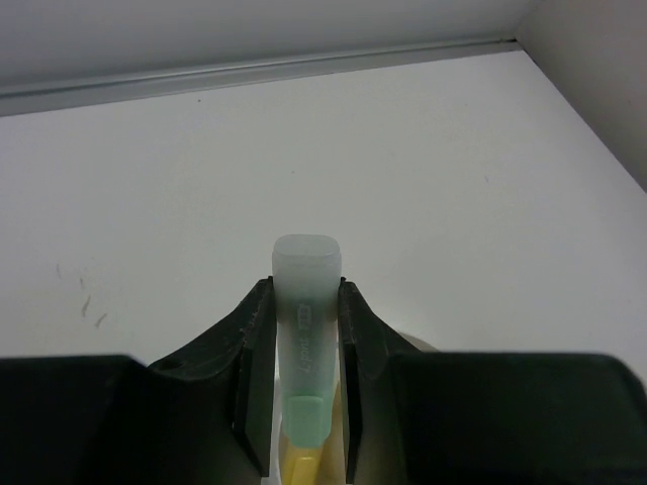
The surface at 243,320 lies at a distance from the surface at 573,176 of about 608 mm.
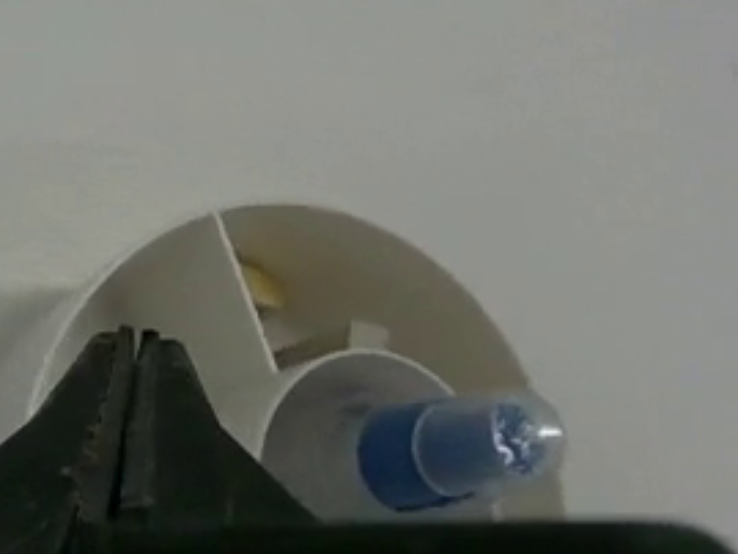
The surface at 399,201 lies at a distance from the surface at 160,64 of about 104 mm.
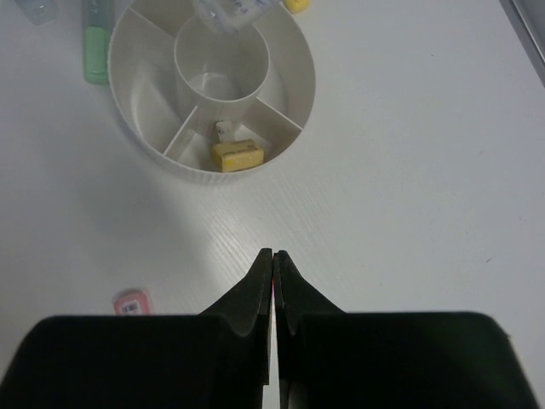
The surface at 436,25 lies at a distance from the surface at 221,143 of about 329 mm.
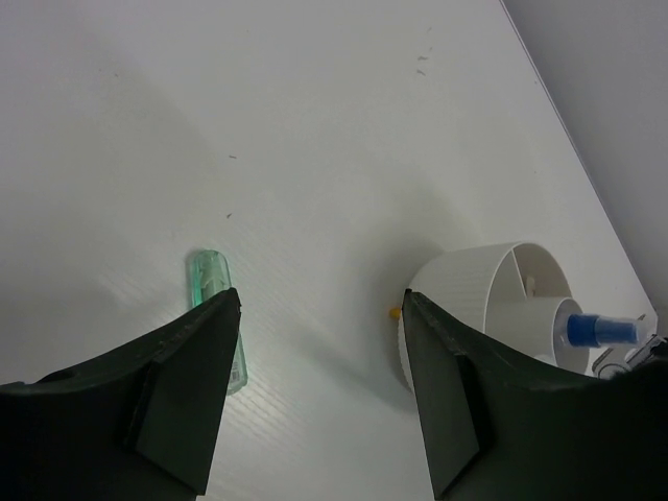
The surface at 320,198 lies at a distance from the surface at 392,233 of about 79 mm.
